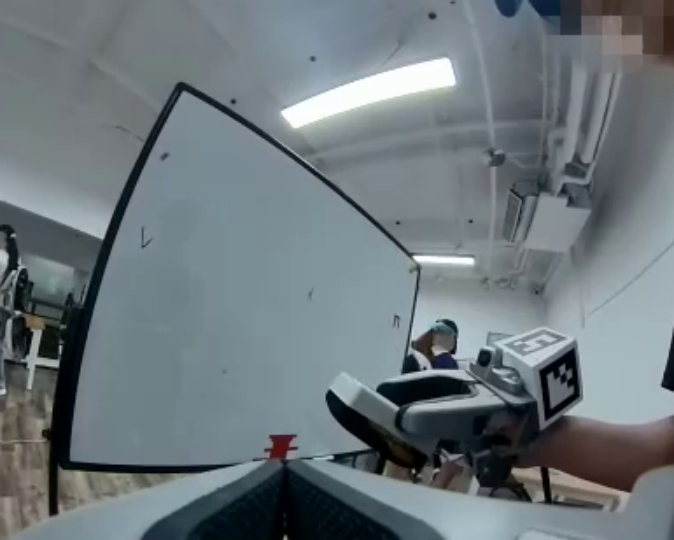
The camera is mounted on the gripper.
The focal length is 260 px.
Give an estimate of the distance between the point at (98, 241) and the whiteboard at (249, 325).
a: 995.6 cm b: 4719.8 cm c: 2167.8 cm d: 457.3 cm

d

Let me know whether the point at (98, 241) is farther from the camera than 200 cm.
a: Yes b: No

a

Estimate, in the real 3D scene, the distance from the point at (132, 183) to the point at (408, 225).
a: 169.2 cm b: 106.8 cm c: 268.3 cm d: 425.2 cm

d

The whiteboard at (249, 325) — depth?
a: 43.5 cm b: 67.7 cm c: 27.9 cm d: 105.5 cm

b

